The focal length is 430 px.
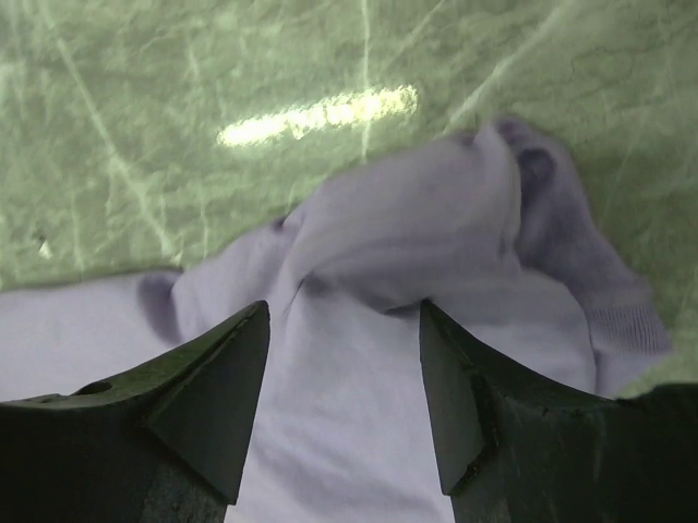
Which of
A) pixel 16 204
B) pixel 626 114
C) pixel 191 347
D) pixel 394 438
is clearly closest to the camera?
pixel 191 347

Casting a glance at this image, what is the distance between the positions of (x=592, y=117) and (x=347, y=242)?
9.1 cm

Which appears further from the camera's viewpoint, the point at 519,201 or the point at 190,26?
the point at 190,26

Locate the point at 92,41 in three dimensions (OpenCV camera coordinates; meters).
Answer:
(-0.118, -0.096, 0.188)

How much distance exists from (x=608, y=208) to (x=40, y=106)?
25.8cm

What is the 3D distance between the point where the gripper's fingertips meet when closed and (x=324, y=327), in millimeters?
29

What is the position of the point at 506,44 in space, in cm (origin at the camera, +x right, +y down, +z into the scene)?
(4.8, -6.9, 13.6)

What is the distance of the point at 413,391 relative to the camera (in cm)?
18.8

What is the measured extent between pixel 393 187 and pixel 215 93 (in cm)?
8.7

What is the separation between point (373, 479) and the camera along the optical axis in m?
0.220

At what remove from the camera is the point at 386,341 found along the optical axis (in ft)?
0.576

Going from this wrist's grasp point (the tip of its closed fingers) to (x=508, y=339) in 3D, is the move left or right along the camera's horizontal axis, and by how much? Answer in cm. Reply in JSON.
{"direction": "right", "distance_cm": 6.1}

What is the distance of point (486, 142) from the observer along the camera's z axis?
142 mm

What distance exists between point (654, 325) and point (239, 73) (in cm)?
17.8

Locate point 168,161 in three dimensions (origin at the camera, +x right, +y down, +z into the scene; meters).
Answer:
(-0.087, -0.045, 0.196)

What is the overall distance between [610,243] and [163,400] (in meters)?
0.144

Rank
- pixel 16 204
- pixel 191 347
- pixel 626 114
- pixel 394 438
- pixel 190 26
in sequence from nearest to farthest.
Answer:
1. pixel 191 347
2. pixel 626 114
3. pixel 190 26
4. pixel 394 438
5. pixel 16 204

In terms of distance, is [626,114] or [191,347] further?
[626,114]

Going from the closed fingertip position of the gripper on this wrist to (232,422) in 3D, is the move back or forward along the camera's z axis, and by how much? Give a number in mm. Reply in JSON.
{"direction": "back", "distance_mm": 43}

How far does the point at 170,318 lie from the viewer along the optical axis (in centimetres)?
21.0

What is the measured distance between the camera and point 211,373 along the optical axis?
9.0 centimetres

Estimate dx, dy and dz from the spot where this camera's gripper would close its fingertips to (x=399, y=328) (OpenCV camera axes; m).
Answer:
(0.022, 0.009, 0.021)

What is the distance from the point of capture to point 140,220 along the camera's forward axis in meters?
0.214

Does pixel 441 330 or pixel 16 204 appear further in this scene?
pixel 16 204

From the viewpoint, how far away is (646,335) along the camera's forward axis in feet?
0.475

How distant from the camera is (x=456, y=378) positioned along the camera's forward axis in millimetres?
89

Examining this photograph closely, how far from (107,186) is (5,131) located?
0.224ft
